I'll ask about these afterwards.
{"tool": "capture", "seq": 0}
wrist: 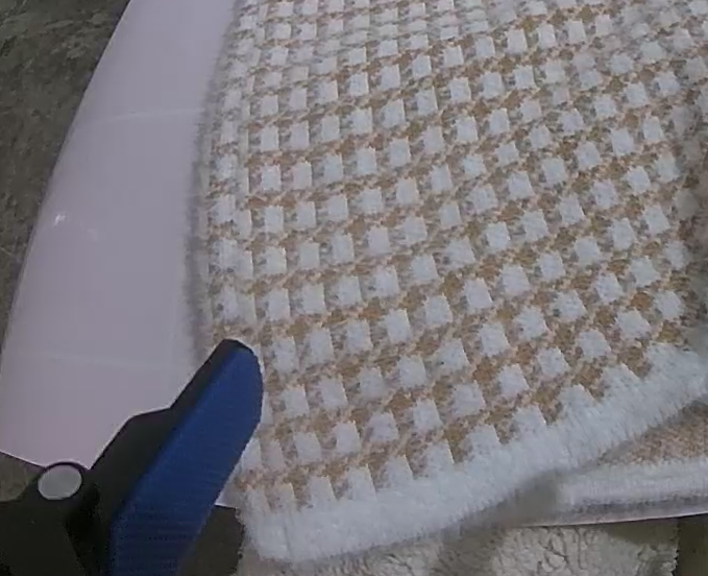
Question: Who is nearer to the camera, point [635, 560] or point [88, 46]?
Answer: Point [635, 560].

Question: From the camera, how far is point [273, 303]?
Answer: 7.5 inches.

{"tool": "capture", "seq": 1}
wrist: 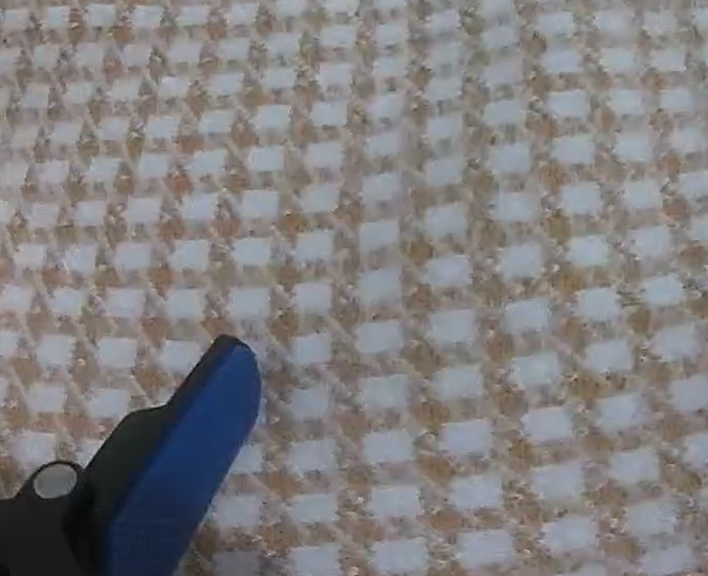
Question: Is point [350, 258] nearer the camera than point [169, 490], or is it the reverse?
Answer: Point [169, 490].

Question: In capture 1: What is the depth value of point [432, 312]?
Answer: 4.7 inches.

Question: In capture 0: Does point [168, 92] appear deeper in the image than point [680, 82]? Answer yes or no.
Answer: Yes.

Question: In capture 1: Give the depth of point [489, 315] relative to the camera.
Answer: 4.6 inches.

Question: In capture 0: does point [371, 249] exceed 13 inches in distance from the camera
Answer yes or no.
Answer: No.

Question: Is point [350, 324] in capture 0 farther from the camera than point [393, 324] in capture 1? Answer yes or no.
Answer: Yes.

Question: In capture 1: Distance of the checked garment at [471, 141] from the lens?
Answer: 5.2 inches.

